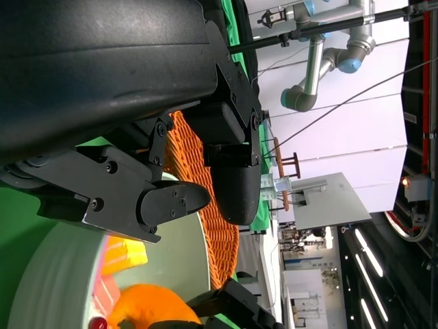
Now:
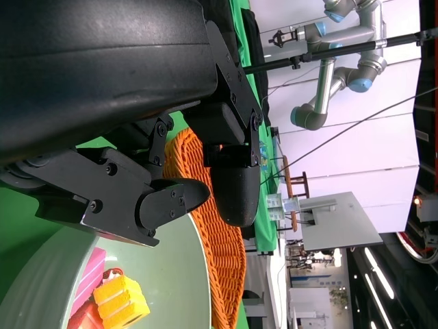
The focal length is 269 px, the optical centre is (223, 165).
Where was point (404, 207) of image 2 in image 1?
[392, 187]
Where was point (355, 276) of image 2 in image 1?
[346, 257]
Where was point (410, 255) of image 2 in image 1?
[398, 234]
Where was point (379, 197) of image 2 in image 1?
[368, 177]
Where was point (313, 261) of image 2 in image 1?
[306, 243]
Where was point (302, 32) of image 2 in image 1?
[291, 12]
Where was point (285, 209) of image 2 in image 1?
[276, 189]
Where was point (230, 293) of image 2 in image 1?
[224, 264]
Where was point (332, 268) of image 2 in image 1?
[324, 250]
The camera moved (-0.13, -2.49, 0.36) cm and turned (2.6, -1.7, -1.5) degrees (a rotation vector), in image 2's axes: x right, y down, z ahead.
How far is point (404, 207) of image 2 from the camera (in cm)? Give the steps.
Match in image 1: (392, 187)
Lens distortion: small
With the camera's turn undone = (392, 187) rotated by (-2.6, 1.7, 1.5) degrees = (403, 205)
Shift in y = 205 − 207 = -2 px, too small to triangulate
Depth ≈ 204.5 cm
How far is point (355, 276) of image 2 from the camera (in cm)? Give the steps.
Match in image 1: (346, 257)
Lens distortion: small
With the camera's turn undone = (346, 257) rotated by (-2.6, 1.7, 1.5) degrees = (355, 276)
Shift in x = 355 − 355 = 0 px, too small to triangulate
Depth ≈ 492.7 cm
